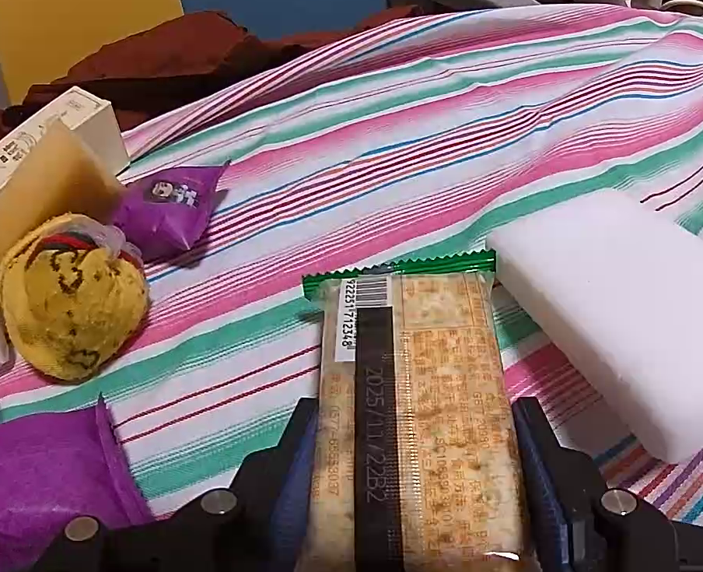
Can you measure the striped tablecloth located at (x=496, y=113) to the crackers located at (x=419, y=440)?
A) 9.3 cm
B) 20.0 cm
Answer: B)
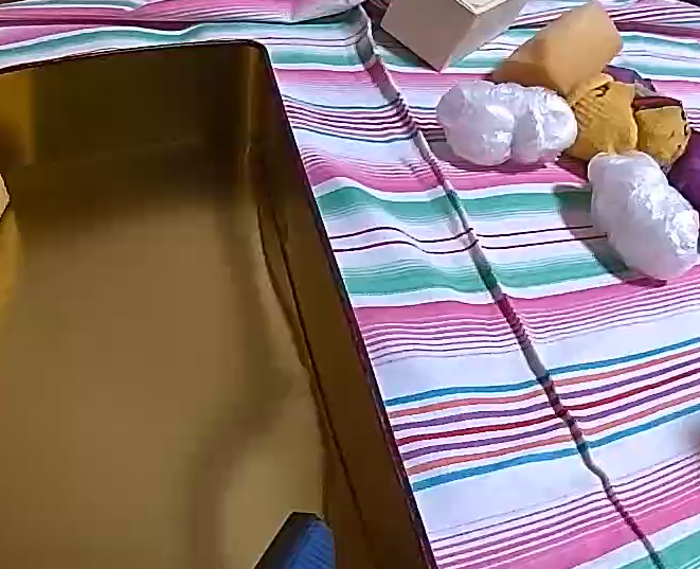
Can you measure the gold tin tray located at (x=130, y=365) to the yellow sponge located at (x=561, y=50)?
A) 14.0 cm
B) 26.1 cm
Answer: B)
